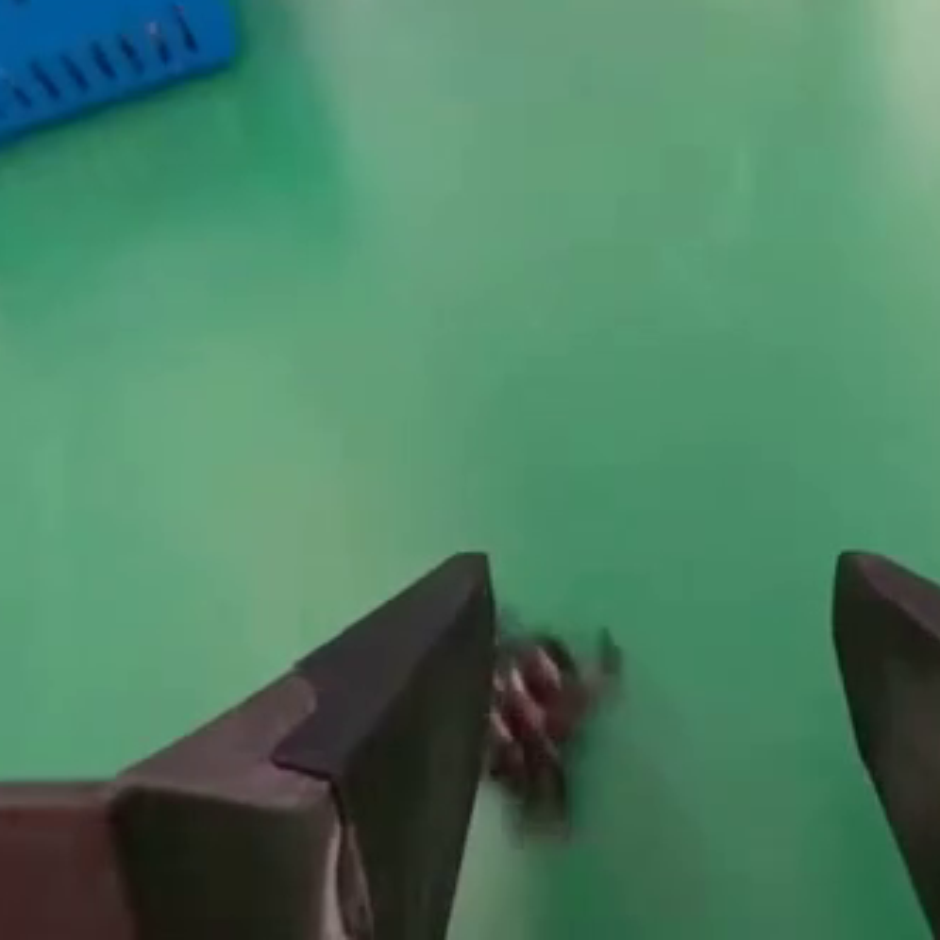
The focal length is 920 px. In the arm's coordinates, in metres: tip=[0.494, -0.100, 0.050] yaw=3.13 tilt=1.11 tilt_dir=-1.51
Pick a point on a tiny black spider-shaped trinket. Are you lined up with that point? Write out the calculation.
Tiny black spider-shaped trinket: pixel (539, 723)
Spot straight below the gripper: (681, 713)
Error right in the image ≈ -0.021 m
Error up in the image ≈ 0.000 m
Image right, in the arm's axes = (cos(yaw), sin(yaw)) = (cos(3.13), sin(3.13)) = (-1.000, 0.012)
Image up, in the arm's axes = (-sin(yaw), cos(yaw)) = (-0.012, -1.000)
Move = error right × image right + error up × image up = -0.021 × (-1.000, 0.012) + 0.000 × (-0.012, -1.000) = (0.021, 0.000) m
Target = tip + move = (0.494, -0.100) + (0.021, 0.000) = (0.515, -0.100) m
Length of the move = √(0.021² + 0.000²) = 0.021 m
Lined up (within 0.02 m)? 0.021 ≥ 0.02, so no
